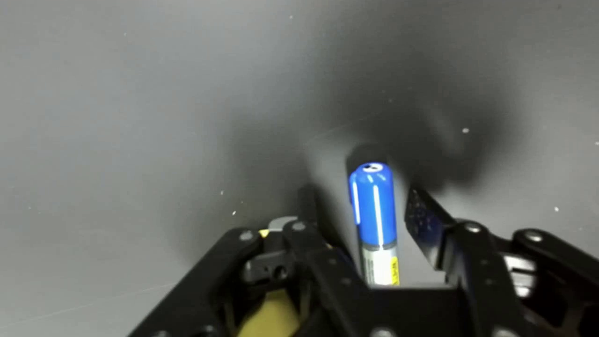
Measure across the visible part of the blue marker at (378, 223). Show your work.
Actual size: about 1.9 cm
Edge pixels: (357, 225), (396, 222)
Size in pixels = sqrt((396 - 357)^2 + (225 - 222)^2) = 39 px
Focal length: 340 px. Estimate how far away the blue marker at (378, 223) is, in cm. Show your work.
Depth = focal length * actual size / size in pixels = 340 * 1.9 / 39 = 16.6 cm
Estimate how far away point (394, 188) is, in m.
0.175
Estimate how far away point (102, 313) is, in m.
0.235
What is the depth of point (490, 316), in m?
0.074
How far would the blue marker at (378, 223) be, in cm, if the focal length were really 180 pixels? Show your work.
Depth = focal length * actual size / size in pixels = 180 * 1.9 / 39 = 8.8 cm
